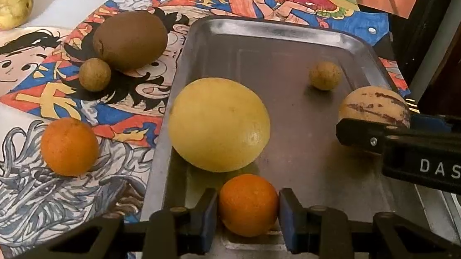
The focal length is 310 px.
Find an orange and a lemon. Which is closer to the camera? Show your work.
Orange: pixel (248, 205), depth ≈ 13.8 cm
Lemon: pixel (219, 124), depth ≈ 16.5 cm
Compare the depths: 13.8 < 16.5
Answer: orange
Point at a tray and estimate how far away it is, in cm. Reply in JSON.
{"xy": [279, 41], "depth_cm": 33.3}
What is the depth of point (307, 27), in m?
0.345
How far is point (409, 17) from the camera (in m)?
0.885
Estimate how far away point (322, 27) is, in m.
0.350
